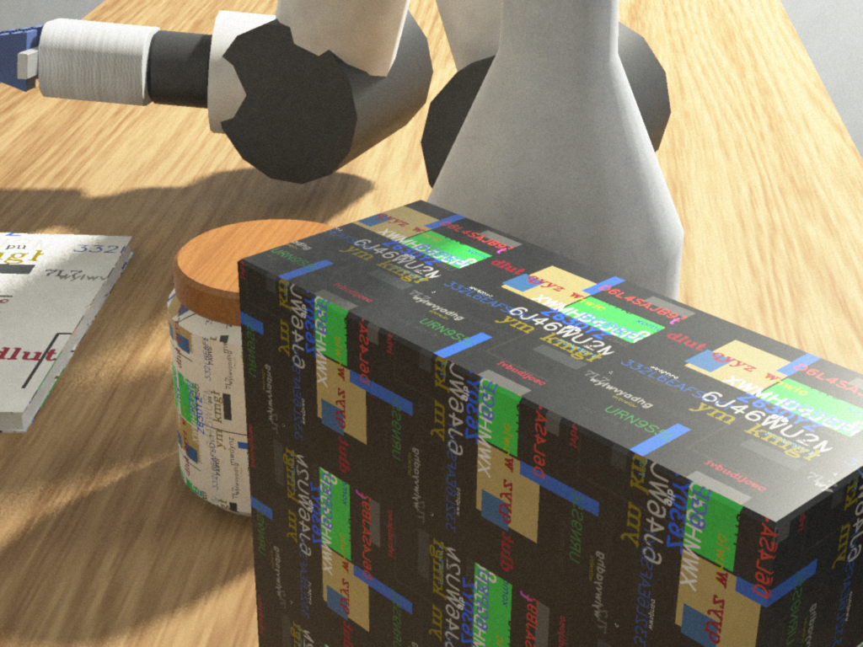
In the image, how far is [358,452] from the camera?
31.8 centimetres

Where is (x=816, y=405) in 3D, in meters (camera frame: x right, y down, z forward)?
(0.072, 0.015, 0.271)

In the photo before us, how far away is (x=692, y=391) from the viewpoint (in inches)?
10.86

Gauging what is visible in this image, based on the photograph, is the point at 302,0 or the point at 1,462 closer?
the point at 1,462

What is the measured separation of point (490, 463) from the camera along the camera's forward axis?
11.23 inches

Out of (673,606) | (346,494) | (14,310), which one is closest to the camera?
(673,606)

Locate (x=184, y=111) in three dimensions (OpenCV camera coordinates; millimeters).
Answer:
(-189, -163, 1111)

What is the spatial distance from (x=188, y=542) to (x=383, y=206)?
38.4 centimetres

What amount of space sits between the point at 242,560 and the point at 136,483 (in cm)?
7.8

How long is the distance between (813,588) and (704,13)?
3.980ft

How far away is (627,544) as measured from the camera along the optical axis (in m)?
0.263

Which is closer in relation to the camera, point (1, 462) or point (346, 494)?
point (346, 494)

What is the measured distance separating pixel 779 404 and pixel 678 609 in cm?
4.4

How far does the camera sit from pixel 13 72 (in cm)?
88.6

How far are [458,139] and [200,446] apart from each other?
247 millimetres

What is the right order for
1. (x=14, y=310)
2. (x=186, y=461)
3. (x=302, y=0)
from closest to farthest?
(x=186, y=461) < (x=14, y=310) < (x=302, y=0)

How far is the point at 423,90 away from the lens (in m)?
0.947

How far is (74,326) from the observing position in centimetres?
74.9

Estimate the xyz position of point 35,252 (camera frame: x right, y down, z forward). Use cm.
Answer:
(-22.8, -4.1, 83.5)

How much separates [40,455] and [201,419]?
0.104 metres

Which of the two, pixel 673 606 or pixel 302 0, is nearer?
pixel 673 606

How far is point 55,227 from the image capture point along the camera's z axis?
899mm

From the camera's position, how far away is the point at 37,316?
2.491 ft
